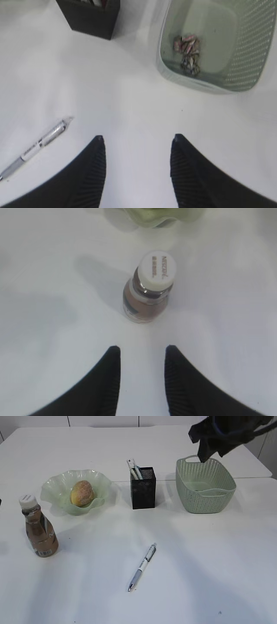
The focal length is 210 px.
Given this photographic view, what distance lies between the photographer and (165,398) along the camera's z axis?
30.8 cm

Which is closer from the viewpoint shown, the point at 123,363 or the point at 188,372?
the point at 188,372

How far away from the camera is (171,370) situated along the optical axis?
0.327 ft

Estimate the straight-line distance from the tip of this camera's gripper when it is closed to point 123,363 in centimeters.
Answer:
20.3

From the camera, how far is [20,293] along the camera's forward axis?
32.5 centimetres

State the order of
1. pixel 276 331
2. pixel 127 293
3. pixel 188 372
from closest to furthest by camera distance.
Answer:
pixel 188 372 < pixel 127 293 < pixel 276 331

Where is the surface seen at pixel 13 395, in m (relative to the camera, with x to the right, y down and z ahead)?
(-0.173, 0.125, 0.296)

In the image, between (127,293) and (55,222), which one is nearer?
(127,293)

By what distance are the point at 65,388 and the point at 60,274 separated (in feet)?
0.56

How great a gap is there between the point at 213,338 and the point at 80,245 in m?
0.26

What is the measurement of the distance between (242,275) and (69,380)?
0.32 m

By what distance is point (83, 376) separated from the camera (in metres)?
0.31

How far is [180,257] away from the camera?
0.35 meters

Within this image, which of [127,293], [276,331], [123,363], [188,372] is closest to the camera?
[188,372]

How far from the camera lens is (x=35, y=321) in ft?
1.04

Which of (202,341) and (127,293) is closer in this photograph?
(127,293)

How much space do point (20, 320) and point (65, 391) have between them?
0.12 meters

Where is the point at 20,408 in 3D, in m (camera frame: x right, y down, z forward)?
(-0.162, 0.141, 0.294)

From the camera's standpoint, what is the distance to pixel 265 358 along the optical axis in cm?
33.0

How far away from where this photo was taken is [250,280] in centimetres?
35.5

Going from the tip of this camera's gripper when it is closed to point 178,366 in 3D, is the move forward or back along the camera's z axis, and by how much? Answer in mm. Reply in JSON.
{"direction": "back", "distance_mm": 27}

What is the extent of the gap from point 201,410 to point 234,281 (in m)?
0.33

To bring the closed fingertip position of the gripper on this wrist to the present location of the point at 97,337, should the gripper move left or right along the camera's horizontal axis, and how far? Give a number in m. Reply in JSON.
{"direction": "left", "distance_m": 0.065}

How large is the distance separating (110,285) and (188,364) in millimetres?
257

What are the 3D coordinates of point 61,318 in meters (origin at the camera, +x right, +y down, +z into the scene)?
(-0.117, 0.020, 0.321)

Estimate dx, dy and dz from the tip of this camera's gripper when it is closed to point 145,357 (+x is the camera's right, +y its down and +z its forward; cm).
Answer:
(0.8, 4.7, 19.8)

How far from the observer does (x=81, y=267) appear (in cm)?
34.0
